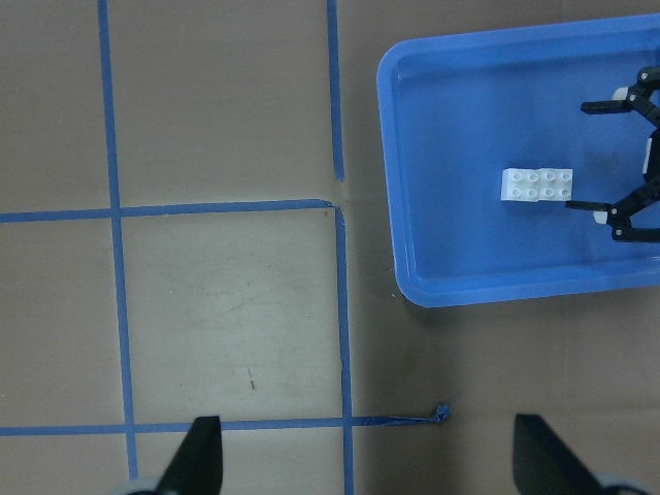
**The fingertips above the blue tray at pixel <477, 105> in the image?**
no

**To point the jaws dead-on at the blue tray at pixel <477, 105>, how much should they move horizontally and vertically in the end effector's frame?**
right by 140 mm, then up by 171 mm

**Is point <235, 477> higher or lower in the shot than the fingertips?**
lower

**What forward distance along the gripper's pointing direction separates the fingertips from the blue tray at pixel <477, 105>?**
358 mm

